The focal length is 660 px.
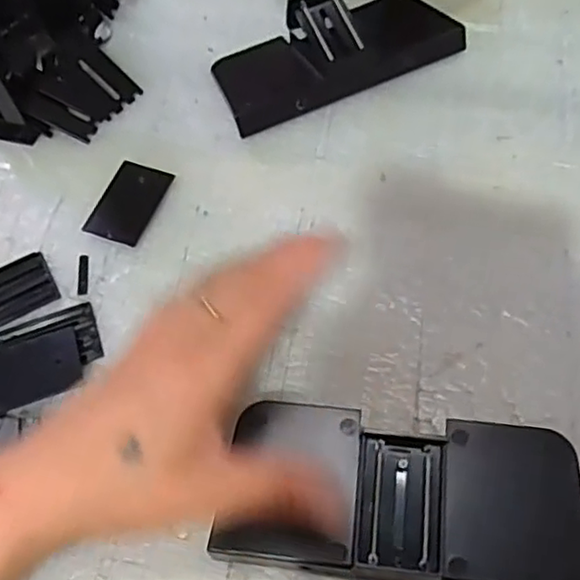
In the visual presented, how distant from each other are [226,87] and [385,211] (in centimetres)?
13.7

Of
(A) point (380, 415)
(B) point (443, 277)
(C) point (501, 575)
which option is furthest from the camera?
(B) point (443, 277)

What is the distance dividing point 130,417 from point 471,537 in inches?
6.34

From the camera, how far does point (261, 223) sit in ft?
1.303

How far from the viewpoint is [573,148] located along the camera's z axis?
1.338 feet

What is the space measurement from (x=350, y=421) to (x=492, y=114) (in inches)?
9.03

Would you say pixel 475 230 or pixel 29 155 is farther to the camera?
pixel 29 155

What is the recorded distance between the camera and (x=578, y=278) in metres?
0.369

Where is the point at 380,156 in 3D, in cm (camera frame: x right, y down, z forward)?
(5.7, -8.4, 41.4)

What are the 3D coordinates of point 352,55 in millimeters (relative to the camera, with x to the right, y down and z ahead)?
(41, -156, 437)

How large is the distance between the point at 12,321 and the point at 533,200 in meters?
0.310

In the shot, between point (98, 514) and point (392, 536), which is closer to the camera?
point (98, 514)

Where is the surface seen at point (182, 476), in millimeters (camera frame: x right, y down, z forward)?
(-41, 71, 250)

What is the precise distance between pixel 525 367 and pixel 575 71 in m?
0.216

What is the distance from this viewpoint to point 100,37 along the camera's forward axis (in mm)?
474

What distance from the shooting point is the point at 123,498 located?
0.800 ft

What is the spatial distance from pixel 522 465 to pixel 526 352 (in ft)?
0.223

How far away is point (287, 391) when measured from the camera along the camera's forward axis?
34.6 cm

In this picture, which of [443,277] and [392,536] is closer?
[392,536]

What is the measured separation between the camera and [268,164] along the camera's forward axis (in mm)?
417

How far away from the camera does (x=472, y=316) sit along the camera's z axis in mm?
360

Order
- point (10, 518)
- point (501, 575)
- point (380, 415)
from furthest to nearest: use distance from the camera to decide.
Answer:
point (380, 415) > point (501, 575) > point (10, 518)

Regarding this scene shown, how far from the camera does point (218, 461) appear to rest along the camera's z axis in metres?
0.255
